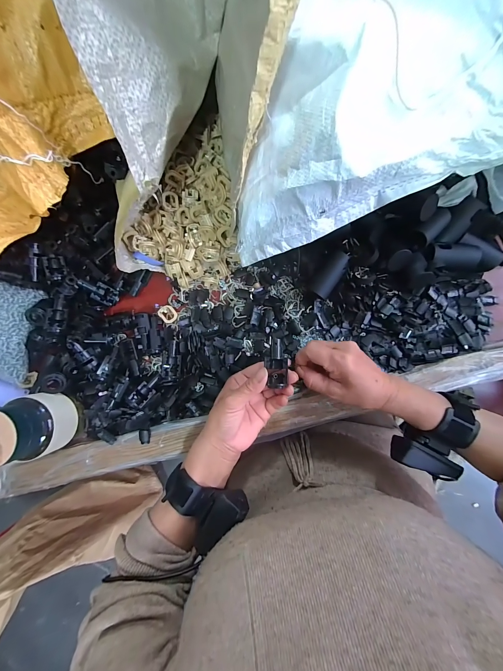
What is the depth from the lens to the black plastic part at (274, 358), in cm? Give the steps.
Edges: (276, 336), (276, 389)
True span across the line of sight ≈ 5.8 cm
Apparent span = 389 - 336 = 53 px
Focal length ≈ 260 px
Distance from the camera = focal length * true span / apparent span = 260 * 5.8 / 53 = 28.5 cm
